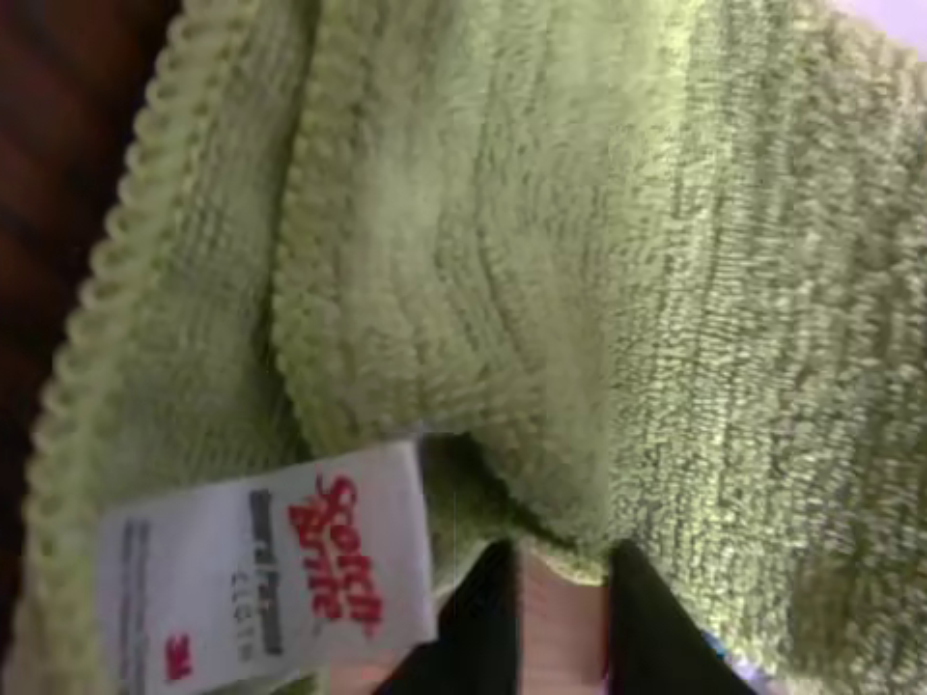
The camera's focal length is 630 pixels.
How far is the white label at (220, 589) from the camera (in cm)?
6.1
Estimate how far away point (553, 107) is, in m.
0.100
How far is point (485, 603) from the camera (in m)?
0.072
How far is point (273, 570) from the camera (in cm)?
6.6
